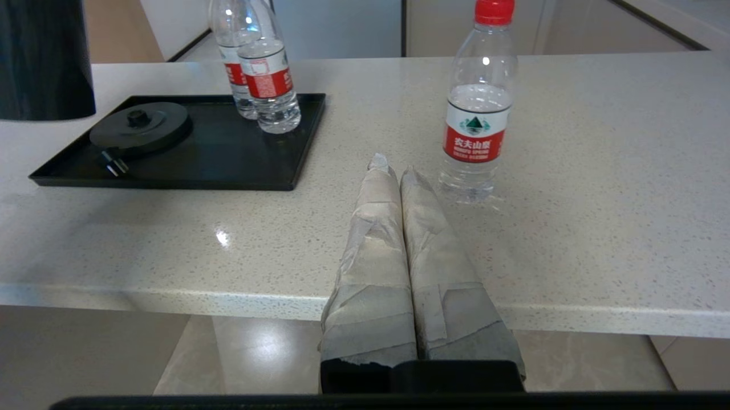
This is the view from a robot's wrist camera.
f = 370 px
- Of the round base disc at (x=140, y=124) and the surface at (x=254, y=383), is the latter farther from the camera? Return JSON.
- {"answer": true}
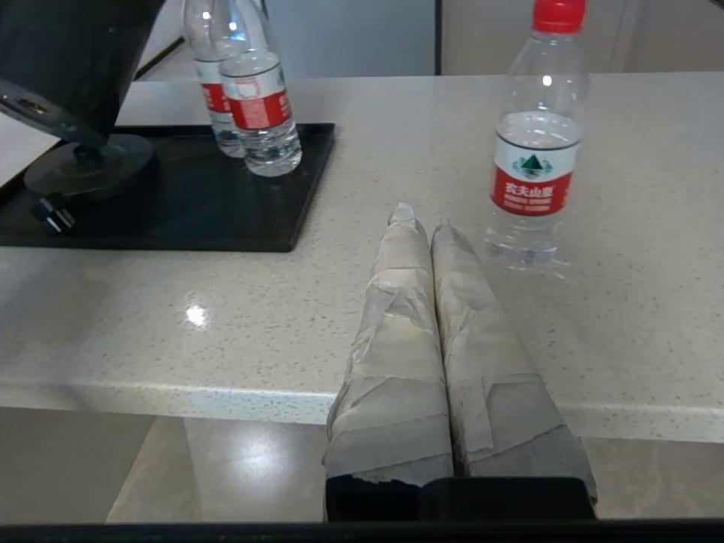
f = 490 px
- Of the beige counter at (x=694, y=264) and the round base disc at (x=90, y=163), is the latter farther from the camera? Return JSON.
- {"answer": true}
